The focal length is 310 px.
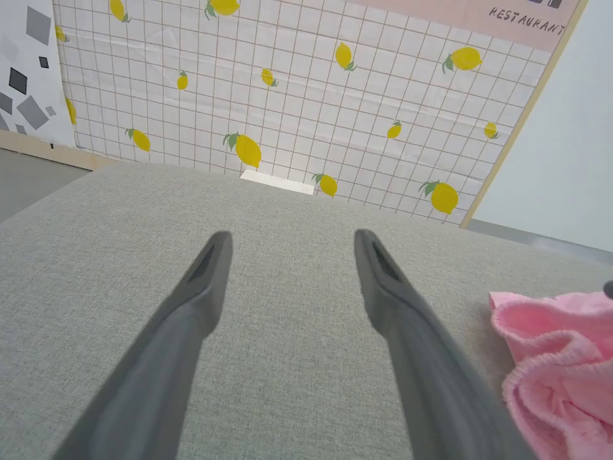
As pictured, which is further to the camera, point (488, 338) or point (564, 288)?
point (564, 288)

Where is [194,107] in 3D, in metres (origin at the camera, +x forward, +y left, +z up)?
(0.853, 0.319, 0.351)

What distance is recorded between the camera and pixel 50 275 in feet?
0.767

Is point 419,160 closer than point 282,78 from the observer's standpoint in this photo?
No

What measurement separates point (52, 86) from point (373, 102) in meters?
0.940

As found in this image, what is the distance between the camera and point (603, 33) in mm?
811

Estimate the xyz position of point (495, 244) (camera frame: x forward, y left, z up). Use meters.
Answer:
(0.428, -0.246, -0.018)

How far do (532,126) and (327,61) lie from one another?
0.650m

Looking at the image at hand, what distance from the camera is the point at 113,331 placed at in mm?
205

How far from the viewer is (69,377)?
17.5 centimetres

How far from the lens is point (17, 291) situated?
0.706ft

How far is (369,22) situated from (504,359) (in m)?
0.744

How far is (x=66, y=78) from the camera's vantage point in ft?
2.733

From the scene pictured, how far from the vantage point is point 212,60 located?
0.783 metres

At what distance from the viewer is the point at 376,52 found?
0.750 metres

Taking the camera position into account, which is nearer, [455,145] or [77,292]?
[77,292]

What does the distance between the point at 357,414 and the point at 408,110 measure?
784 mm
